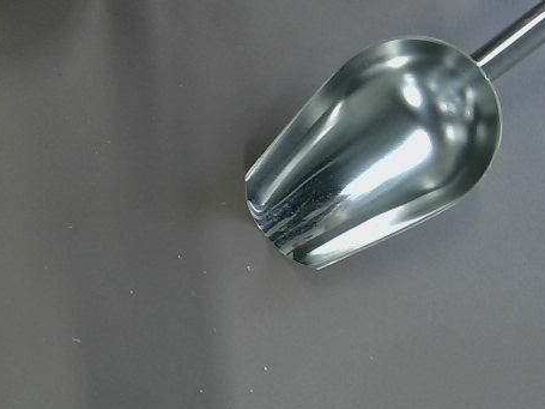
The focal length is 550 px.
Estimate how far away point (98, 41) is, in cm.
35.0
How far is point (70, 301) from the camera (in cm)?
35.2
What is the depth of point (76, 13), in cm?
35.1
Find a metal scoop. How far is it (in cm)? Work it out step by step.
Position in the image: (379, 152)
Edge pixels: (414, 38), (481, 178)
Apparent size = sqrt((481 - 414)^2 + (178 - 38)^2) = 155 px
Real size ≈ 8.3 cm
Distance from the camera = focal length * real size / apparent size = 550 * 8.3 / 155 = 29.5 cm
